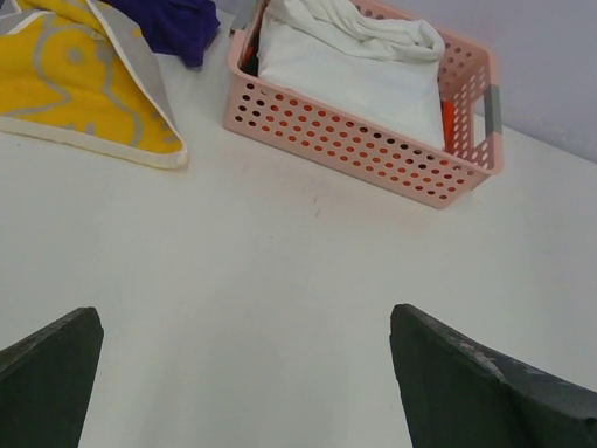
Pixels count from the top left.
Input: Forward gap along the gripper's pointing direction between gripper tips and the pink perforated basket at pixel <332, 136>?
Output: 33.7 cm.
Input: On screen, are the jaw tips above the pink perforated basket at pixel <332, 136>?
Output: No.
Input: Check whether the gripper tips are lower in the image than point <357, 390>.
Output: No.
